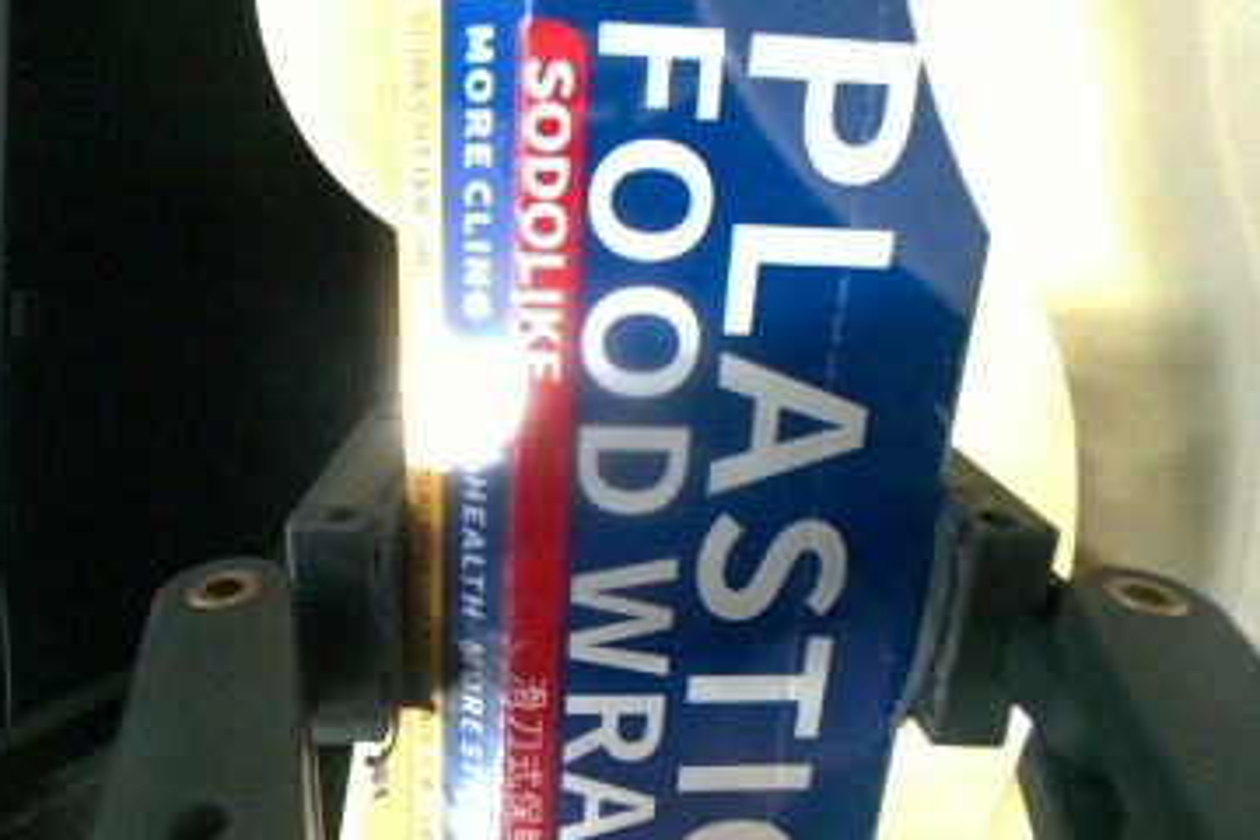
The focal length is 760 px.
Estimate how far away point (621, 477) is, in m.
0.08
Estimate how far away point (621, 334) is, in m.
0.07
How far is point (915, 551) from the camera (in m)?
0.08
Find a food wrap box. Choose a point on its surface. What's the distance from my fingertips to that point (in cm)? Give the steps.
Where the fingertips would meet: pixel (615, 463), depth ≈ 11.2 cm
Food wrap box: pixel (694, 229), depth ≈ 6.9 cm
Forward = object depth − fingertip depth = 6.9 − 11.2 = -4.3 cm
Right of the fingertips ≈ 0.4 cm
Down from the fingertips ≈ -2.4 cm
Distance = √(forward² + right² + down²) = √((-4.3)² + 0.4² + (-2.4)²) = 4.9 cm
